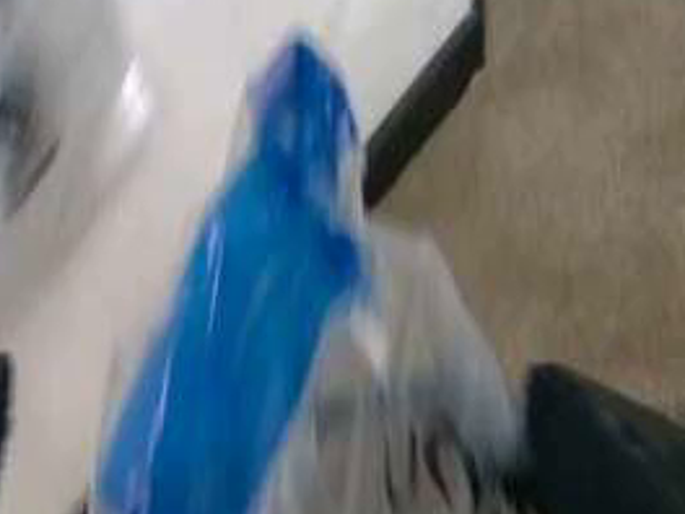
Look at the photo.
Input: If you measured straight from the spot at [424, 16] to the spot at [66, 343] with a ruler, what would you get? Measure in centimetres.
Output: 36.2
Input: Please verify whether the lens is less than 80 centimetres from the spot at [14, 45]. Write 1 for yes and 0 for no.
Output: 1
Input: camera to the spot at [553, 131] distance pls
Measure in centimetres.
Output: 77.6
